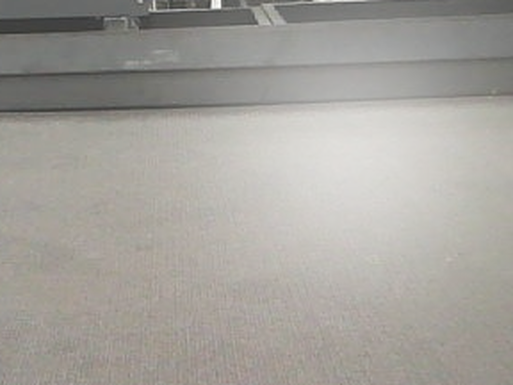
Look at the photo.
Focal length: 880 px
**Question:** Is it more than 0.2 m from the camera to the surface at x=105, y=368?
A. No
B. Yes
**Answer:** B

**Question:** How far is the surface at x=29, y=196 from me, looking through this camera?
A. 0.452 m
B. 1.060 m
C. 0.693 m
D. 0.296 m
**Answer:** C

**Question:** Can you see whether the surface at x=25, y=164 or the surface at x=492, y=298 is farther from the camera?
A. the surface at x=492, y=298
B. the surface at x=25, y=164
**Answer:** B

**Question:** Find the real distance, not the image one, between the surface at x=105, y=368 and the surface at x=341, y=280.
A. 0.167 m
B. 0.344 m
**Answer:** A

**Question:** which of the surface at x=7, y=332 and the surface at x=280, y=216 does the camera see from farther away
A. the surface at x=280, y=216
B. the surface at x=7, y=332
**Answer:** A

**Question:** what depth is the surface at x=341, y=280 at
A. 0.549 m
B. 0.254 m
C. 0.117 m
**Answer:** A

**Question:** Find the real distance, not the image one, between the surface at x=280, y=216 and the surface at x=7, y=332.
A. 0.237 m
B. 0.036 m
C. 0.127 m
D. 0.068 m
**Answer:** A

